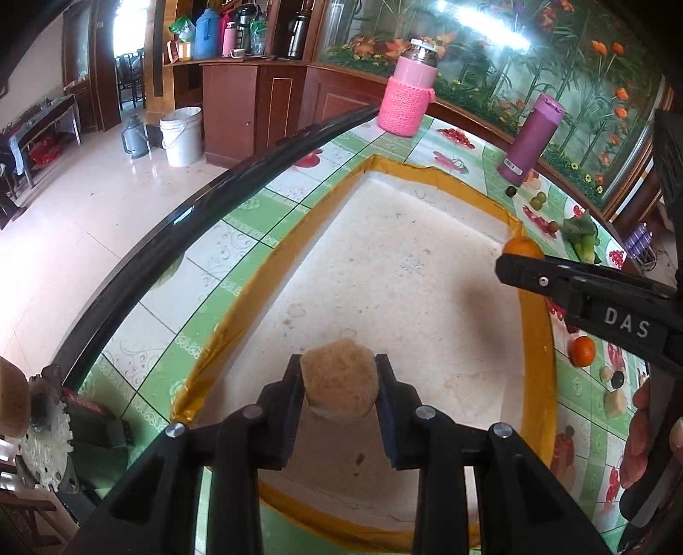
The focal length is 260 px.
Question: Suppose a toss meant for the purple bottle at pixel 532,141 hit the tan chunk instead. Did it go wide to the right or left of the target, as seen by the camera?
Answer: left

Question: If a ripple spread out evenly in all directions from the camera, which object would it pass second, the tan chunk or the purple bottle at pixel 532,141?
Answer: the purple bottle

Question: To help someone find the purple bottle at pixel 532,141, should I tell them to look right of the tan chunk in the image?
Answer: yes

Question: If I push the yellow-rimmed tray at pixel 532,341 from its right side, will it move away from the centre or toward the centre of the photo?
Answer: toward the centre

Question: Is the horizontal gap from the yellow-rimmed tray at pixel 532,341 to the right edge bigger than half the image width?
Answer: no

